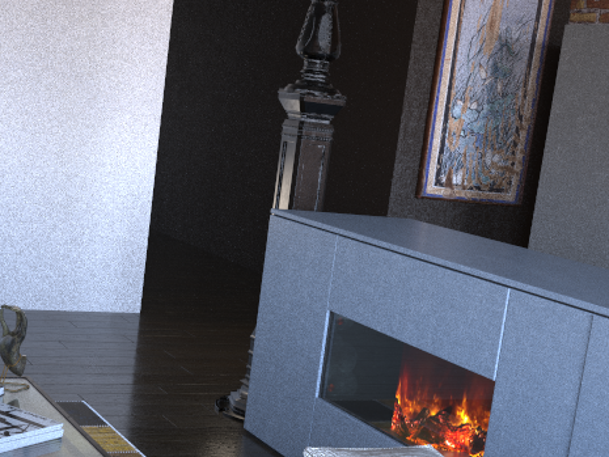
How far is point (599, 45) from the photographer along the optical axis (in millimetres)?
6130

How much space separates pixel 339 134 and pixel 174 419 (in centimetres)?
354

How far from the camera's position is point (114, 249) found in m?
6.19

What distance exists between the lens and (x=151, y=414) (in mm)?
4350

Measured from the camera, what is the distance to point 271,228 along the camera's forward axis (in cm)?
419

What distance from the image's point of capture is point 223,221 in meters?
8.98

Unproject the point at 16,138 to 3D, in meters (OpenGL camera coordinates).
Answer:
(-1.46, 0.46, -5.85)

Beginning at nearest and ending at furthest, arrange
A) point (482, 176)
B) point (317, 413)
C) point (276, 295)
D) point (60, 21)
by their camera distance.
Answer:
point (317, 413)
point (276, 295)
point (60, 21)
point (482, 176)

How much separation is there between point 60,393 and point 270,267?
1.02m

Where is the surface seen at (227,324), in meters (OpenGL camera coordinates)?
(-0.42, -0.52, -6.33)

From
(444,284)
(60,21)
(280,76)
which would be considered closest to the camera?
(444,284)

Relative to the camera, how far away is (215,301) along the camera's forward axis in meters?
6.97

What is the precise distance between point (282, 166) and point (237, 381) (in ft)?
3.49

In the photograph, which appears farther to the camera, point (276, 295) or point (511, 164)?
point (511, 164)

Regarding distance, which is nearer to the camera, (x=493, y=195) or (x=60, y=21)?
(x=60, y=21)

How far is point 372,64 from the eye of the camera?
23.8ft

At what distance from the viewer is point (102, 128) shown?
19.9 feet

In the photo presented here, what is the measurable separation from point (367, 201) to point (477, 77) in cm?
97

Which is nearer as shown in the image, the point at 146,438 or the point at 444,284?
the point at 444,284

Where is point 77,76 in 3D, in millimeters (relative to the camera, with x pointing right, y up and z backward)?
(-1162, 777, -5959)

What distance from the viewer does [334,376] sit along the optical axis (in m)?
3.78

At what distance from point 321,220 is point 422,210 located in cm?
320

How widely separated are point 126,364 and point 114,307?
1192mm
